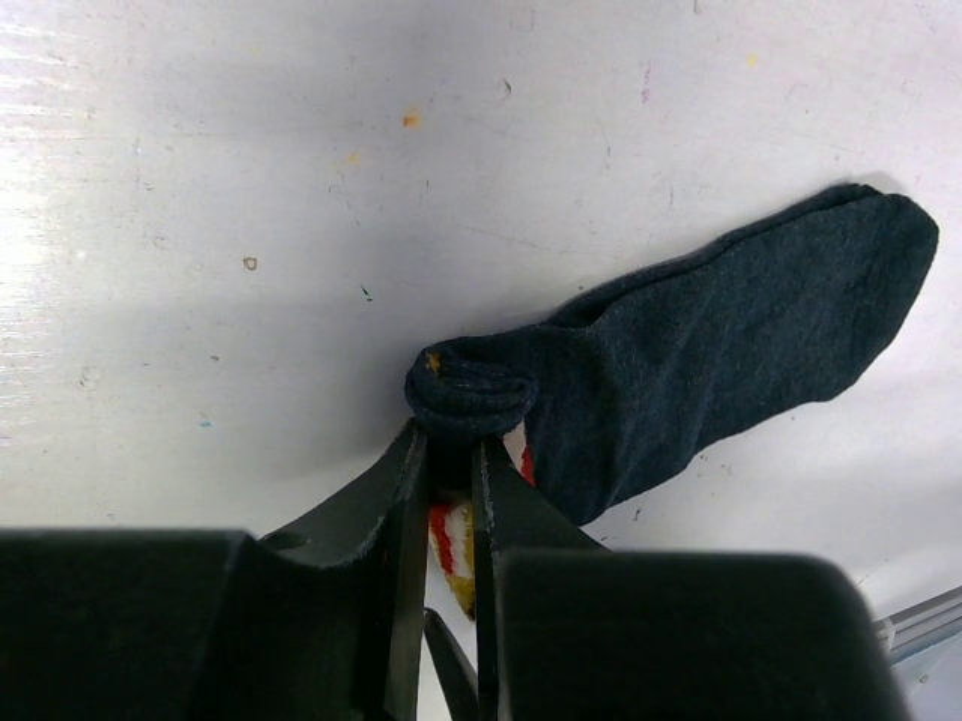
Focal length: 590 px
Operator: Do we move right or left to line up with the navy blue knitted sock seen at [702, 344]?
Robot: Right for the navy blue knitted sock seen at [702, 344].
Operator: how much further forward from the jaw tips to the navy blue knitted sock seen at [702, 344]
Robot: Estimated 1.5 in.
